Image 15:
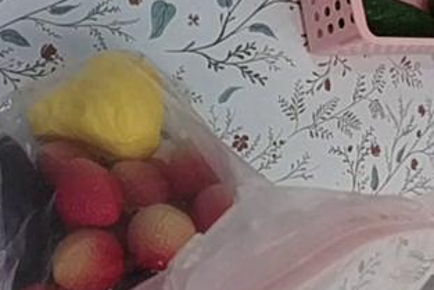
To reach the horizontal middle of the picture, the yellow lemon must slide right.
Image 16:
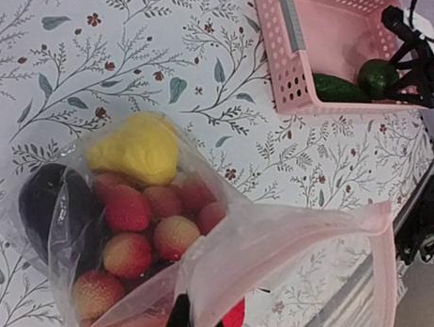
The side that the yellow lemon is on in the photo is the left.
